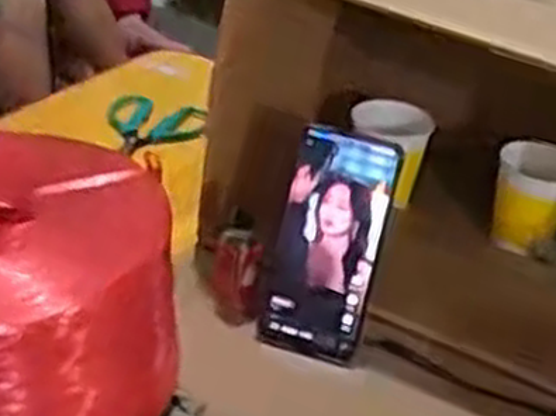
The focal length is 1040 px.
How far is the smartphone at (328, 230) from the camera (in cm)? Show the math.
Edges: (356, 135), (298, 353)
Real size across the line of sight ≈ 16.1 cm
Apparent size = √((356 − 298)² + (353 − 135)²) = 226 px
Depth = focal length × real size / apparent size = 1040 × 16.1 / 226 = 74.1 cm
